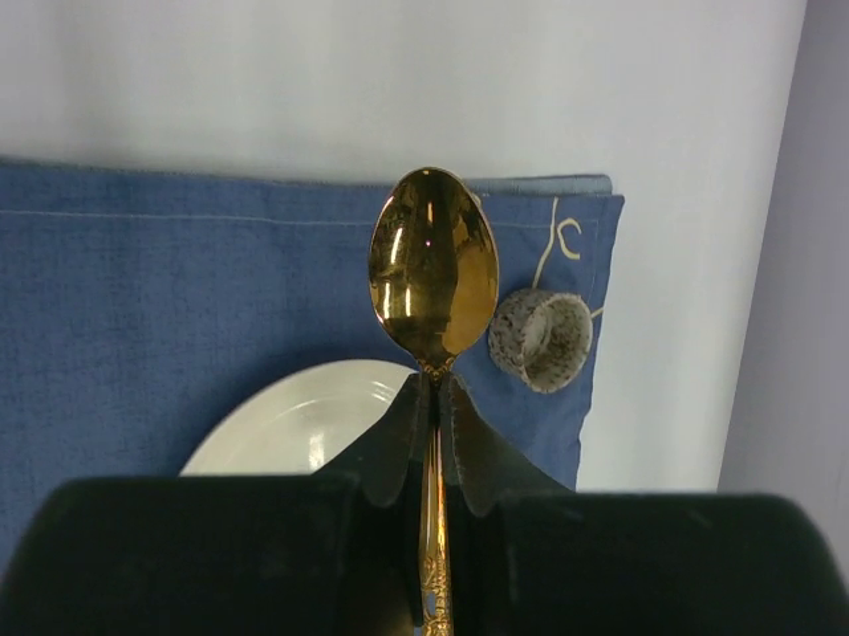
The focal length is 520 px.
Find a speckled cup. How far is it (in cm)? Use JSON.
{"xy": [525, 331], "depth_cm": 34.0}
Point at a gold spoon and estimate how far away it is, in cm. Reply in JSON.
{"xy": [431, 255], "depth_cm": 13.1}
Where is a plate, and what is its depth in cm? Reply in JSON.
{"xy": [299, 423], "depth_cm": 29.7}
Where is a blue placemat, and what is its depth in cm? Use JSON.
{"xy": [163, 294], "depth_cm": 24.7}
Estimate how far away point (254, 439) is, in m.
0.280
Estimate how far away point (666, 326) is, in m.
0.505
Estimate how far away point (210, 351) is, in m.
0.265
